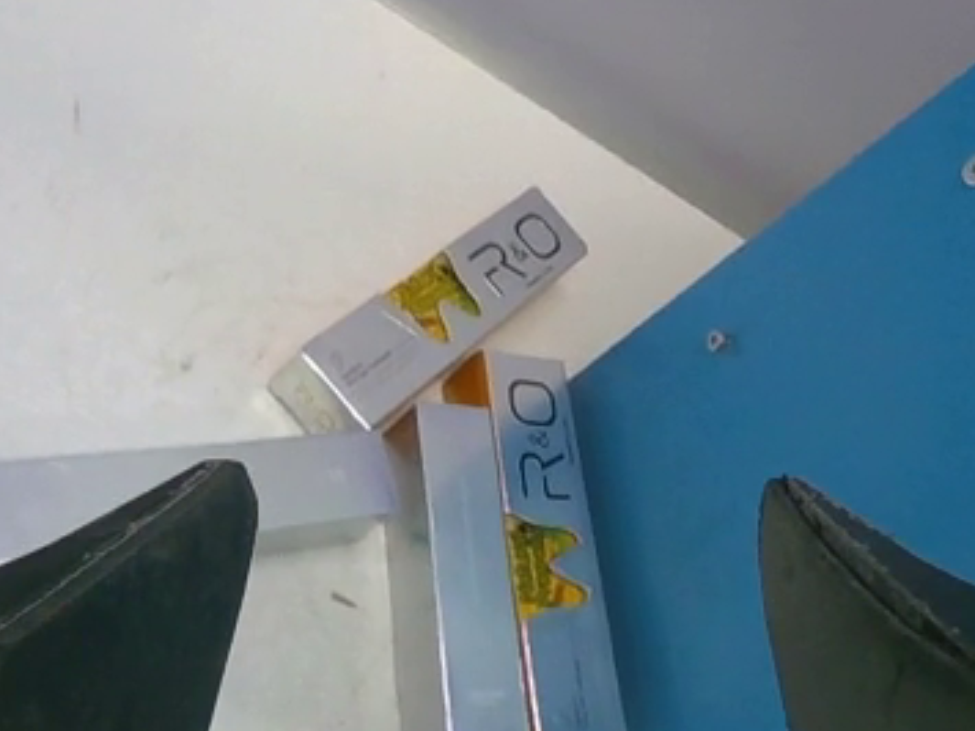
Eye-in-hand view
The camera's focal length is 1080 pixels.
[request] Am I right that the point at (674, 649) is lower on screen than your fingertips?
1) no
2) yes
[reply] 2
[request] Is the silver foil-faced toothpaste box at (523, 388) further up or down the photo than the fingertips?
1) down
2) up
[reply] 2
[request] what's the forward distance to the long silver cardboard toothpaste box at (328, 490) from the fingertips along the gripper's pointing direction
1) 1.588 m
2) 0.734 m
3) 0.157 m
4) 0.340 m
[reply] 3
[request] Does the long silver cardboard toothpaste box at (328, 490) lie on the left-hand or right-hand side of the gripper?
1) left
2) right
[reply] 1
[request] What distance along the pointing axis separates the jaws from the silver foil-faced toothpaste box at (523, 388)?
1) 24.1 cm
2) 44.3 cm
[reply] 1
